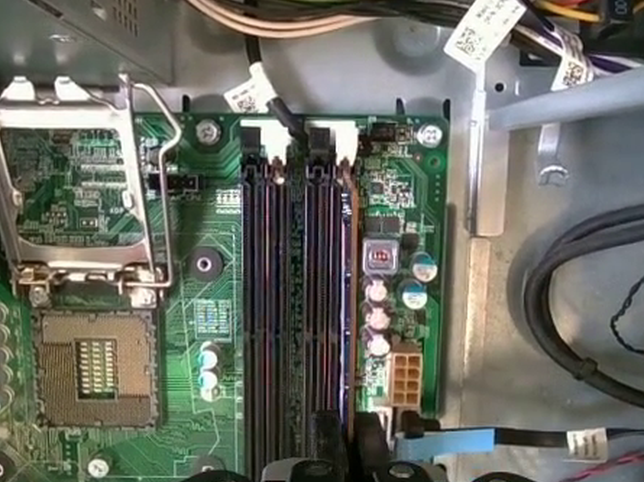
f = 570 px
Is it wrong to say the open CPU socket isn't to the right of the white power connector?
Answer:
no
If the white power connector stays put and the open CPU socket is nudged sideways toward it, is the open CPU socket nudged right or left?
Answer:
right
